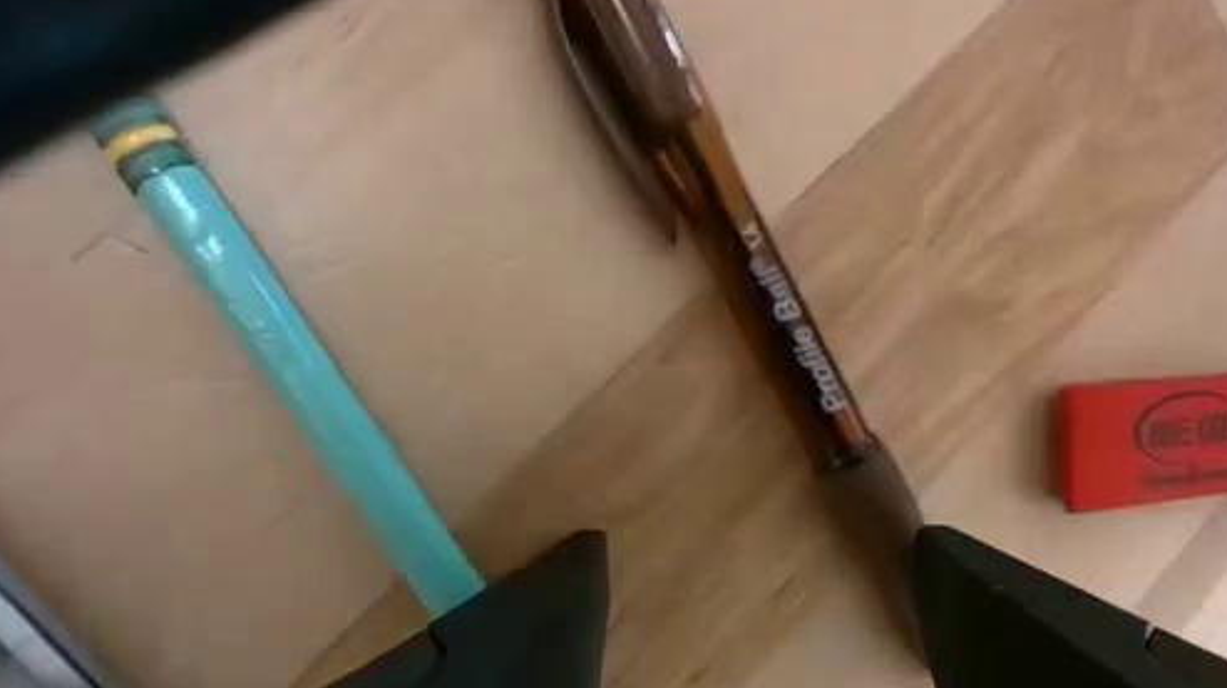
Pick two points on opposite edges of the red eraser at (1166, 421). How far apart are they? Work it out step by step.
True span ≈ 1.9 cm
Endpoints: (1163, 379), (1172, 500)
Span in the image = √((1172 − 1163)² + (500 − 379)²) = 121 px
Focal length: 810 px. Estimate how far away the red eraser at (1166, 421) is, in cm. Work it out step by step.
Depth = focal length × true span / span in the image = 810 × 1.9 / 121 = 12.7 cm
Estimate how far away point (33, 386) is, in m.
0.088
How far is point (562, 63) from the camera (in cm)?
10.2
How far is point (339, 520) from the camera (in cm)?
9.8
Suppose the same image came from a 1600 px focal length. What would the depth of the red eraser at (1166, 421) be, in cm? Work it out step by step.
Depth = focal length × true span / span in the image = 1600 × 1.9 / 121 = 25.1 cm
